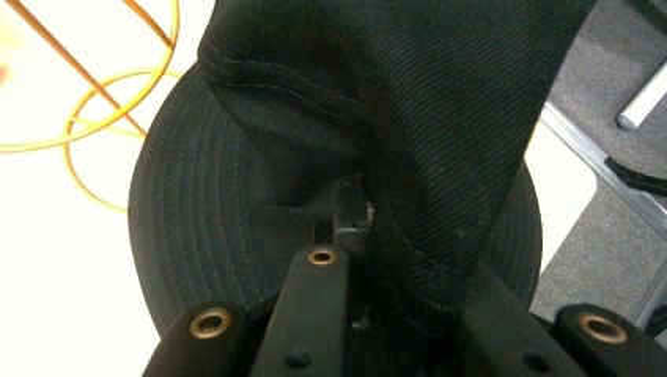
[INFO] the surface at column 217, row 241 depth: 14.6 centimetres
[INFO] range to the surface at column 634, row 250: 113.4 centimetres
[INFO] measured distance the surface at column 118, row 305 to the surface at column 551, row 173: 50.3 centimetres
